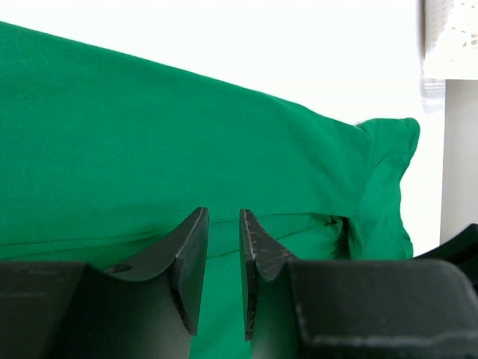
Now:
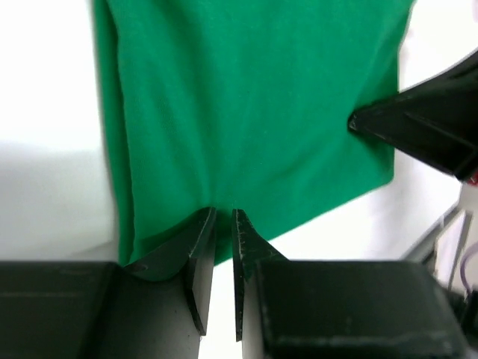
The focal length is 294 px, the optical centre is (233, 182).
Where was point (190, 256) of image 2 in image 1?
on the gripper
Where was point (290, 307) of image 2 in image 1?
on the gripper
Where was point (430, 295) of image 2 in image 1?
on the gripper
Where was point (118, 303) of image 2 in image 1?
on the gripper
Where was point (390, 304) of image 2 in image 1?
on the gripper
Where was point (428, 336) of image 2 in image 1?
on the gripper
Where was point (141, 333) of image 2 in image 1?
on the gripper
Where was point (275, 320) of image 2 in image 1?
on the gripper
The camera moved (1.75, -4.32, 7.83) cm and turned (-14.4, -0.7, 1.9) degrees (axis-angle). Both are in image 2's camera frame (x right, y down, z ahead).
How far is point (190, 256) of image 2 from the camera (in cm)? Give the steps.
Match in image 1: it moves with the camera, so can't triangulate
Depth by eye ≈ 8.6 cm
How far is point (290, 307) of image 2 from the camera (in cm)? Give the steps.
Match in image 1: it moves with the camera, so can't triangulate
Depth by eye ≈ 3.1 cm
